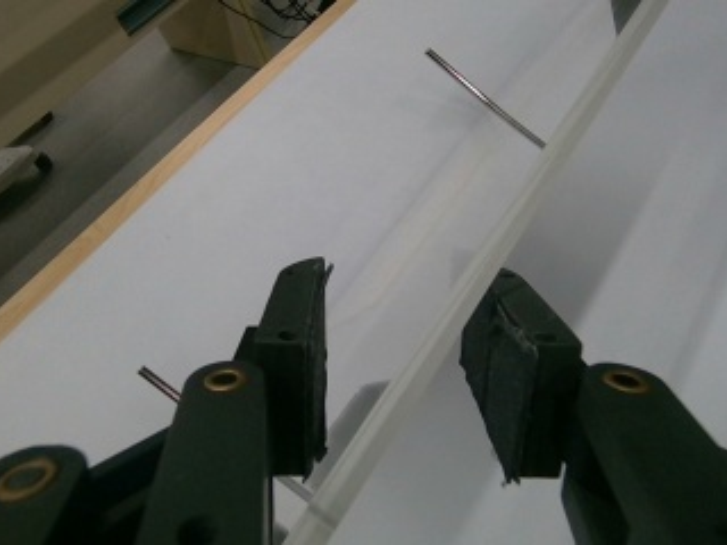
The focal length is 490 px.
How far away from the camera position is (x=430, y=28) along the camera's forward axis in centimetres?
48.5

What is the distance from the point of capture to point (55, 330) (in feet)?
1.226

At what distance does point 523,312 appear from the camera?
0.085 m

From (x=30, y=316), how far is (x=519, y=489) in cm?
38.2

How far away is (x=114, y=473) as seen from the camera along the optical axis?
0.204 feet

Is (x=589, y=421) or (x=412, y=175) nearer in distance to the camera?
(x=589, y=421)

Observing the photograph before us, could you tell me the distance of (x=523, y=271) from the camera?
305mm

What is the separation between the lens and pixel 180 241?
15.57 inches

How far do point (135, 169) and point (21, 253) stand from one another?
0.424 metres

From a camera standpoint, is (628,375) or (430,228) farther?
(430,228)

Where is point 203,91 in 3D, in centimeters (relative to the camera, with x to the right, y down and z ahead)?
(-57.2, -64.4, 173.1)

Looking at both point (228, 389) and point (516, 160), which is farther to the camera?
point (516, 160)

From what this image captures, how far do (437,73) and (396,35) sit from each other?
0.287 ft

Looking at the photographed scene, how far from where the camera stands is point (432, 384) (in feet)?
0.912

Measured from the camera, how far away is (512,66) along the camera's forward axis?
1.375ft

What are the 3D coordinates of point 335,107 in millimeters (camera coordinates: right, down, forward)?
(-26, -150, 448)

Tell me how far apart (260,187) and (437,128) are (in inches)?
6.02

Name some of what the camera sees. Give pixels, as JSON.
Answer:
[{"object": "strip", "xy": [535, 180]}]
